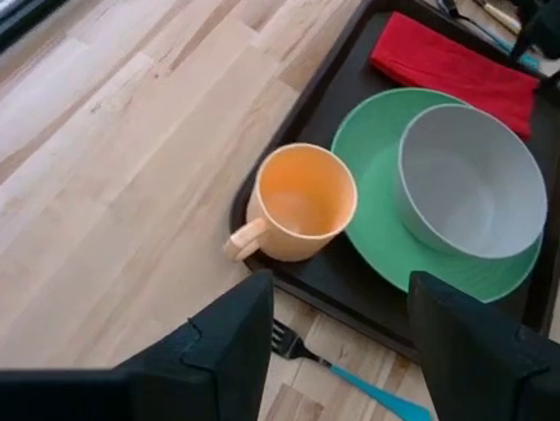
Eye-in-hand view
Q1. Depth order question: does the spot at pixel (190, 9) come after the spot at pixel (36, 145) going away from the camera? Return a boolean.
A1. True

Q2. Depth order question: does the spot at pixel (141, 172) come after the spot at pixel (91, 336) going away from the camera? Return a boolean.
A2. True

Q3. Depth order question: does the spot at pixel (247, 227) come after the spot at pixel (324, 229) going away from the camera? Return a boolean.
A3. False

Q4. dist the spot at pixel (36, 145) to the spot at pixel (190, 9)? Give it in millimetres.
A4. 239

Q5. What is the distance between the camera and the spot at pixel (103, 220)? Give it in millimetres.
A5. 395

